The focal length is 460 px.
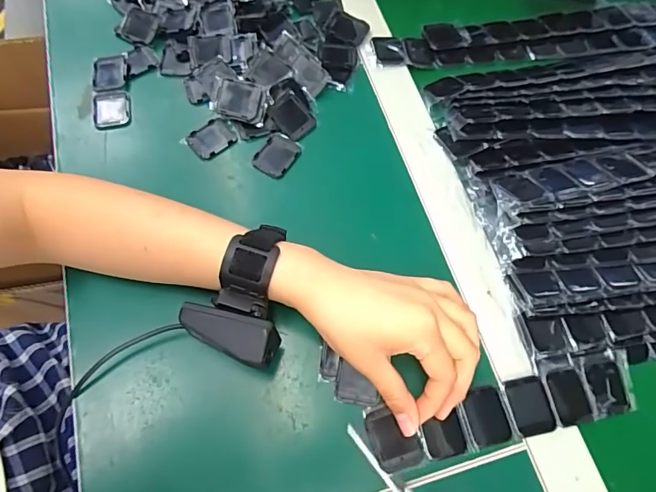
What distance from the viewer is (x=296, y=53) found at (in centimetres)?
43.6

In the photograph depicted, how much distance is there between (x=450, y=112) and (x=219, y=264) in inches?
10.42

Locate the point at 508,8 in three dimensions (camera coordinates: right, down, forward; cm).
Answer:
(19.8, -26.1, 50.5)

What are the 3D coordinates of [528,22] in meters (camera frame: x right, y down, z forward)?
(0.218, -0.244, 0.501)

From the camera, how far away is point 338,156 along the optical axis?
1.373 feet

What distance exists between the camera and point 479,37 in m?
0.483

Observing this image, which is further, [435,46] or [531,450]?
[435,46]

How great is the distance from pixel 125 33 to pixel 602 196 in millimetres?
477

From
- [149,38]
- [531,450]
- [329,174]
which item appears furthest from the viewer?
[149,38]

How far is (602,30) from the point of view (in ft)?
1.630

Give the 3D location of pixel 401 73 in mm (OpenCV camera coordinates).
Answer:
(72, -171, 456)

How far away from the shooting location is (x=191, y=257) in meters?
0.318

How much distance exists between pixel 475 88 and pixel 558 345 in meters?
0.242

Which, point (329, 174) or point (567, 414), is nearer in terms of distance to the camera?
point (567, 414)

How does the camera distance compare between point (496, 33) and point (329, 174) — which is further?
point (496, 33)

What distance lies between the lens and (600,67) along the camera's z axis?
464 mm

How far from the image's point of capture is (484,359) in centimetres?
34.7

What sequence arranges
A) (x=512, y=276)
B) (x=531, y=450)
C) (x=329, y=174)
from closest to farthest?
(x=531, y=450) → (x=512, y=276) → (x=329, y=174)

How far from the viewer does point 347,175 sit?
0.408m

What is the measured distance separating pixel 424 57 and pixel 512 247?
23.0 cm

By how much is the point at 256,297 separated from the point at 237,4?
1.077 feet

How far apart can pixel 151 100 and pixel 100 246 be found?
18.6 centimetres

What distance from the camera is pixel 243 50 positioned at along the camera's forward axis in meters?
0.450
